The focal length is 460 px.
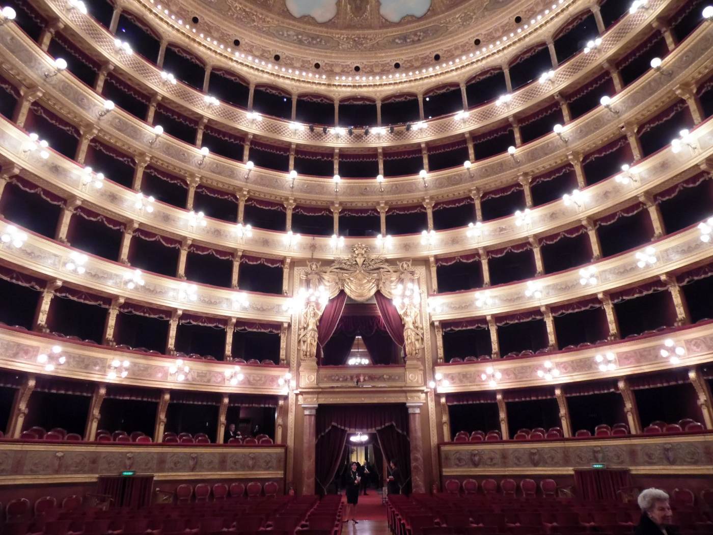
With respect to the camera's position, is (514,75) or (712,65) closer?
(712,65)

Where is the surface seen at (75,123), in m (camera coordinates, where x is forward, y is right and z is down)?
(15.09, -9.15, -4.68)

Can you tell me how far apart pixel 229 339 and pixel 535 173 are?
13406 millimetres

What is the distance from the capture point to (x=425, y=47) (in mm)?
21953

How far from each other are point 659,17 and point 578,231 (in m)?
7.14

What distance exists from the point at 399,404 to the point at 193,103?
46.8ft

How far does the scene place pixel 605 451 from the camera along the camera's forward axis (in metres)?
13.3

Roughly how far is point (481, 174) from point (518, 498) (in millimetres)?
12731

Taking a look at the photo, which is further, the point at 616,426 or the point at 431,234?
the point at 431,234

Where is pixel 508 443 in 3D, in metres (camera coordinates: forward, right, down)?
(15.09, 4.95, 5.71)

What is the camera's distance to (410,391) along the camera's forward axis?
16.4 metres

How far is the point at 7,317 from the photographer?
44.2 feet

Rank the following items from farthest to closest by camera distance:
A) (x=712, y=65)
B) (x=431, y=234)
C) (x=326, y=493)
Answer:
(x=431, y=234) > (x=326, y=493) > (x=712, y=65)

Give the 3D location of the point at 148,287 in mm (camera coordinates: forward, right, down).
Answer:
(15727, -7041, 682)

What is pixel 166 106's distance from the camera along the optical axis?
726 inches

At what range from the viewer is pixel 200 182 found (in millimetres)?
18406

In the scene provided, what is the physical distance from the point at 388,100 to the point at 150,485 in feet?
60.5

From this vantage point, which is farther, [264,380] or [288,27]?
[288,27]

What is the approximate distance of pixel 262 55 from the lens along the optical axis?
21.5 metres

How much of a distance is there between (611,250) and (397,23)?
14634mm

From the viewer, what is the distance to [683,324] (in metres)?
13.1

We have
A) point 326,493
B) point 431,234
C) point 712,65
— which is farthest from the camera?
point 431,234

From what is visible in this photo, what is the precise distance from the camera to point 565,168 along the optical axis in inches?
699
